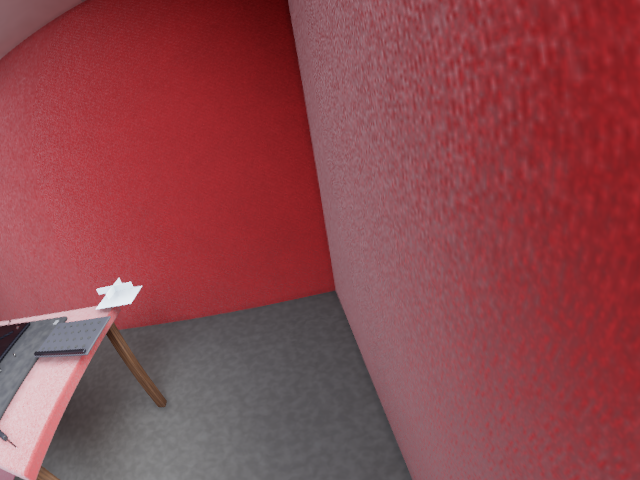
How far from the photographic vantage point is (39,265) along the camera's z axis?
66.75 inches

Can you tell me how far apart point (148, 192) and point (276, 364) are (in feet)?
4.532

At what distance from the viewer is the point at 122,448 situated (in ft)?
3.387

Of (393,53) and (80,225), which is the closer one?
(393,53)

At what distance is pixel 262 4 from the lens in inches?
53.97

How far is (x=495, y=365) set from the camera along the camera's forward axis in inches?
13.40

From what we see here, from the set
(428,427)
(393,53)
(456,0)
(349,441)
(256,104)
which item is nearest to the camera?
(456,0)

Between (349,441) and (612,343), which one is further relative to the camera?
(349,441)

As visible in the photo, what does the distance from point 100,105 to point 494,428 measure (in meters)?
2.362

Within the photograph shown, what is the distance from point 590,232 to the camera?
0.171 metres

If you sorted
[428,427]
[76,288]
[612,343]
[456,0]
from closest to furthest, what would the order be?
[612,343]
[456,0]
[428,427]
[76,288]

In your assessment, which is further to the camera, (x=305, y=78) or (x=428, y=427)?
(x=305, y=78)

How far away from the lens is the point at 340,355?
1600mm

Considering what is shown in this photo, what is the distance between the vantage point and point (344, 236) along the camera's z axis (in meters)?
1.371

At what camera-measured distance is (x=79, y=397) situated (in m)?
1.329

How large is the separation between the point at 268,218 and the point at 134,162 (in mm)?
1003

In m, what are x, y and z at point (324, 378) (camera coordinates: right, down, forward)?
(0.024, 0.749, 1.458)

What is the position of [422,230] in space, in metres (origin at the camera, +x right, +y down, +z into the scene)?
(0.193, -0.018, 0.527)

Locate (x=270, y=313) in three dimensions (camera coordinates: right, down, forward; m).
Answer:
(-0.363, 0.539, 2.074)

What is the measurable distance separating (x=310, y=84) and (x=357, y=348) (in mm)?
1487

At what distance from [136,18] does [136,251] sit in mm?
1638

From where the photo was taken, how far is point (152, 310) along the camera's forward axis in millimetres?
2037

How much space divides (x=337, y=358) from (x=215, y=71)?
6.115 ft
